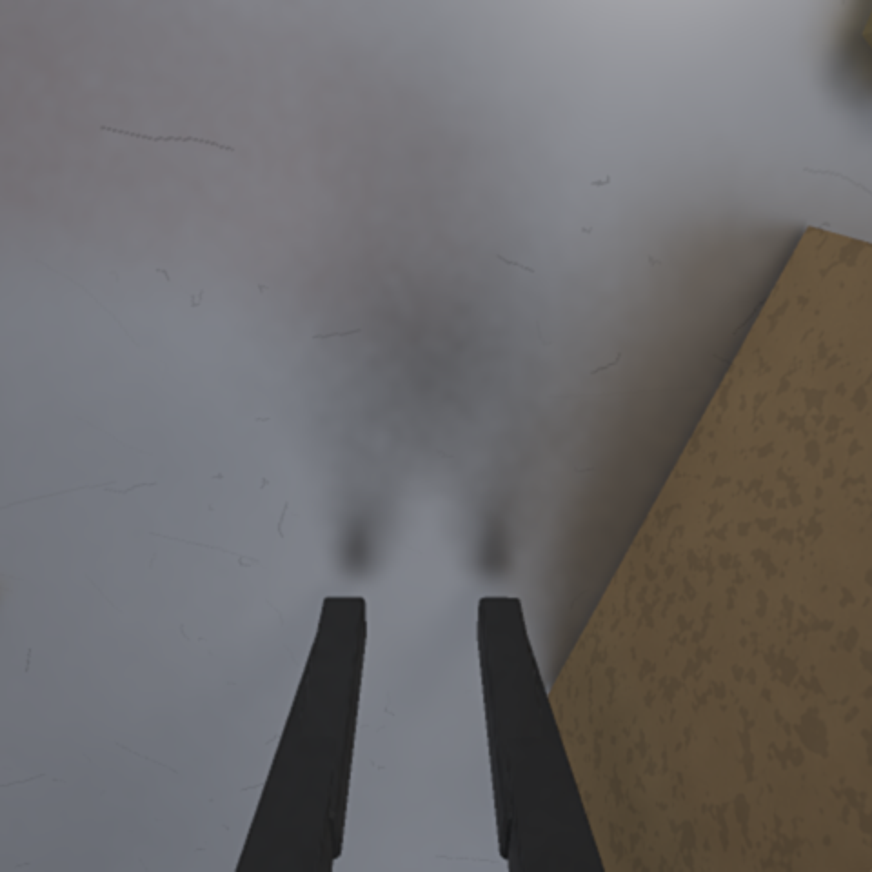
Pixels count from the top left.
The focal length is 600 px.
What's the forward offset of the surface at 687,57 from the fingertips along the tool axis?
0.006 meters.
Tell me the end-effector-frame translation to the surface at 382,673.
0.009 meters left / 0.024 meters down / 0.009 meters forward.
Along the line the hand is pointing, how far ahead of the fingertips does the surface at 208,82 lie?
0.007 meters.
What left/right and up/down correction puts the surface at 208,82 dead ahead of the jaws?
0.028 meters left / 0.087 meters up.
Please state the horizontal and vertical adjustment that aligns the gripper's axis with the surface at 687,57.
0.035 meters right / 0.090 meters up.
